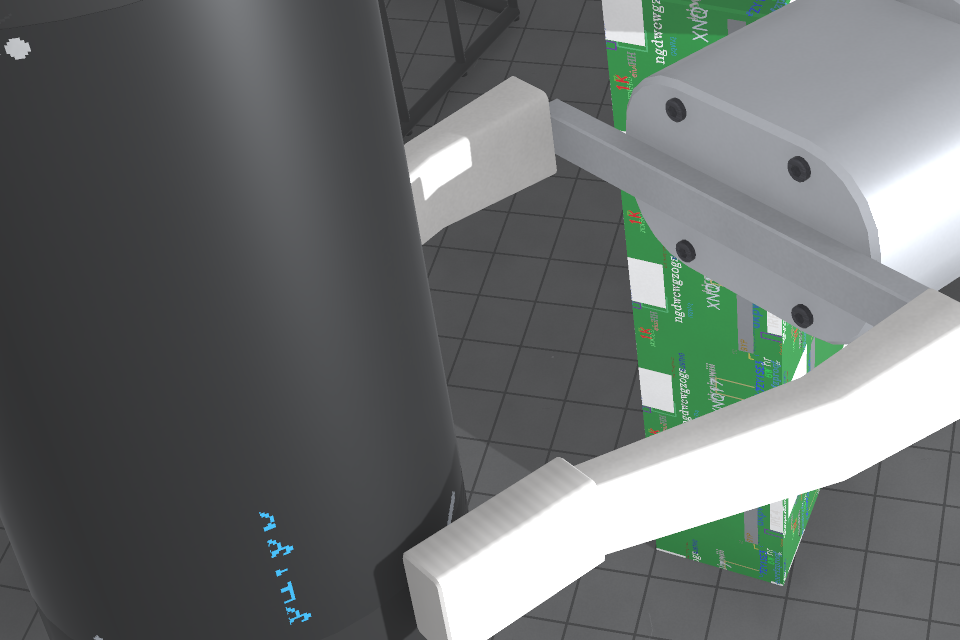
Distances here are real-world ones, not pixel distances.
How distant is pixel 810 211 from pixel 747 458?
66mm

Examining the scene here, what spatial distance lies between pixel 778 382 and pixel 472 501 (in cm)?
18.7

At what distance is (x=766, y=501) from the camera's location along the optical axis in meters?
0.293

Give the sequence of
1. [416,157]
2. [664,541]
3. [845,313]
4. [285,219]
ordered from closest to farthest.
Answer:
[285,219] < [845,313] < [416,157] < [664,541]

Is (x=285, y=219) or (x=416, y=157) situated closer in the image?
(x=285, y=219)

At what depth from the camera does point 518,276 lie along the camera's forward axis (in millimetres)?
829

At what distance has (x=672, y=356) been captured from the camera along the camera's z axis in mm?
616

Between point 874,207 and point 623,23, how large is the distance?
0.664ft

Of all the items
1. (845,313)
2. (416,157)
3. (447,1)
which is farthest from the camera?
(447,1)

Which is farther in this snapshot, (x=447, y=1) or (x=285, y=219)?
(x=447, y=1)

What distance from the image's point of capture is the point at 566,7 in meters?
0.960

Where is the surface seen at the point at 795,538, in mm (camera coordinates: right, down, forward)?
(126, 88, 697)

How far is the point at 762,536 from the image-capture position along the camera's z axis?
0.676 metres

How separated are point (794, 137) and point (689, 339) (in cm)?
28.1

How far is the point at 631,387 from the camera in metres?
0.775

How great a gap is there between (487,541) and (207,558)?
0.044 meters

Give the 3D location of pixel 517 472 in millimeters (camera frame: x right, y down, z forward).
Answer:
(16, 66, 752)

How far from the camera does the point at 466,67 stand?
0.927 meters

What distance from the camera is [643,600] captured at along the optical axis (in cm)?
70.1

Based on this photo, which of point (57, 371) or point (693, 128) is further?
point (693, 128)

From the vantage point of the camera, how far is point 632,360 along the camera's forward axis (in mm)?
786

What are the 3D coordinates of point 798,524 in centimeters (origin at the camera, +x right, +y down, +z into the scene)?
(12.7, 8.2, 69.6)

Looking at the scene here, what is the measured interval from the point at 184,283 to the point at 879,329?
129mm
